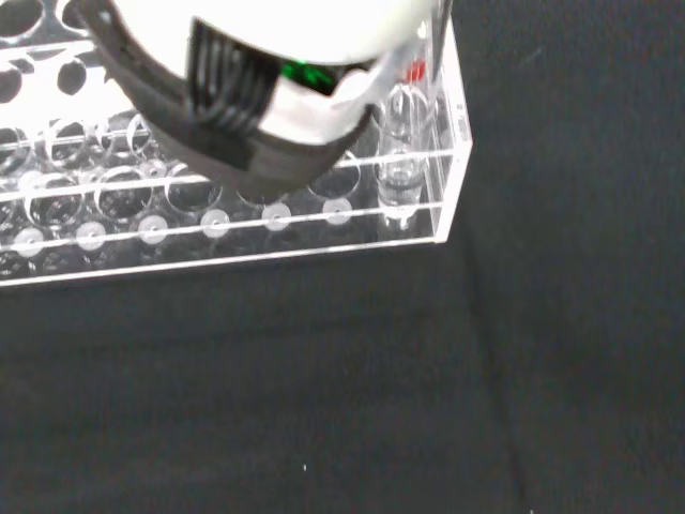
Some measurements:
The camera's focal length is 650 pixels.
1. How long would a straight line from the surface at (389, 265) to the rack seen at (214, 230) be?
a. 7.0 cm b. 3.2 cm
a. 7.0 cm
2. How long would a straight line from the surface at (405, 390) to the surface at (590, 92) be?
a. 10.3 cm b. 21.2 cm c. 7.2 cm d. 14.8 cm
d. 14.8 cm
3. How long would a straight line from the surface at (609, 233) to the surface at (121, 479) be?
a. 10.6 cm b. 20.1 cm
b. 20.1 cm
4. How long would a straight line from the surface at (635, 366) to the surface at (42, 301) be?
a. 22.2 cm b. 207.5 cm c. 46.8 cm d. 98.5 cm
a. 22.2 cm
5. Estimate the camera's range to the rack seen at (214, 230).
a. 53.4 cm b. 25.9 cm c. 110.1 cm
b. 25.9 cm
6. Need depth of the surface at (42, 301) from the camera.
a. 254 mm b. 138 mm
a. 254 mm
